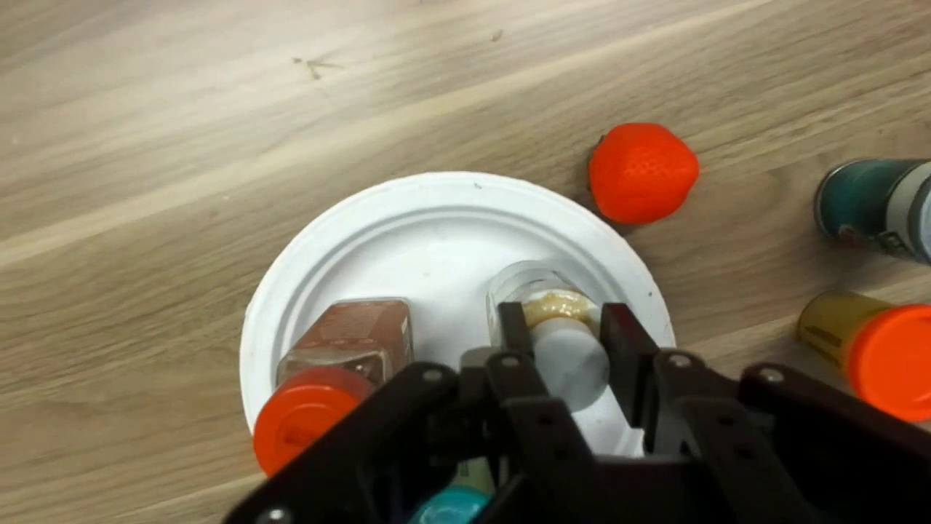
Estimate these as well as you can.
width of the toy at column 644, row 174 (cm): 4.4
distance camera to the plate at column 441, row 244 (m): 0.269
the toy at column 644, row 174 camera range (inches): 8.7
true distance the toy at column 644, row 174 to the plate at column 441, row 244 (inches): 4.0
